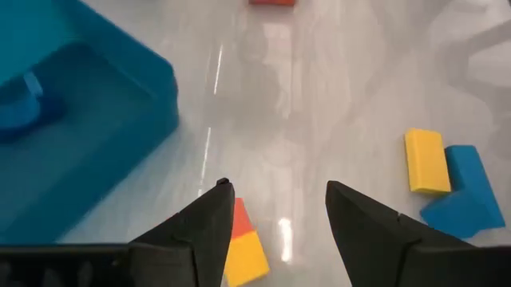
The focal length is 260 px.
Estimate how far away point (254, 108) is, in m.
0.266
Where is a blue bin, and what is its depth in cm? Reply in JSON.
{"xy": [114, 91], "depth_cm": 26.1}
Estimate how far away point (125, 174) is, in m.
0.226
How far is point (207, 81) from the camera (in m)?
0.275
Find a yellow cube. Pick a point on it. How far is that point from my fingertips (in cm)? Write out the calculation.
Where the fingertips would meet: at (281, 190), depth ≈ 11.0 cm
Yellow cube: at (428, 174), depth ≈ 23.0 cm
Ahead = object depth − fingertip depth = 23.0 − 11.0 = 12.0 cm
Right of the fingertips ≈ 14.3 cm
Down from the fingertips ≈ 0.7 cm
Straight-line distance = √(ahead² + right² + down²) = √(12.0² + 14.3² + 0.7²) = 18.7 cm
